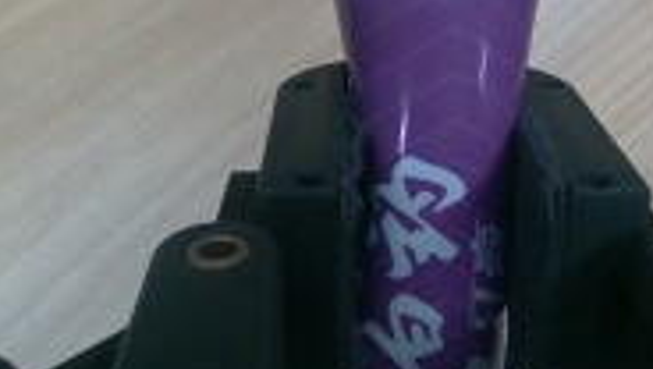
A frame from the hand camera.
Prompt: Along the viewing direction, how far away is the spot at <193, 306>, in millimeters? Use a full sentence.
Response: Looking through the camera, the spot at <193, 306> is about 67 millimeters away.

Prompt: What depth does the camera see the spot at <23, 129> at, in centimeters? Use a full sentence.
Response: The estimated depth of the spot at <23, 129> from the camera is 23.2 centimeters.

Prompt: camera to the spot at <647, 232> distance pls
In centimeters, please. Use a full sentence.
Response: The z-distance from the camera to the spot at <647, 232> is 7.7 centimeters.

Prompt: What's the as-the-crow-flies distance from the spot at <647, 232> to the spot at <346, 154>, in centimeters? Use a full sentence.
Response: Measured in 3D, the distance from the spot at <647, 232> to the spot at <346, 154> is 3.2 centimeters.

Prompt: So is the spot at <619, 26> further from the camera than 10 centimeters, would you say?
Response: Yes.

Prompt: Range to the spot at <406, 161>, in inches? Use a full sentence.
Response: The camera is separated from the spot at <406, 161> by 3.5 inches.

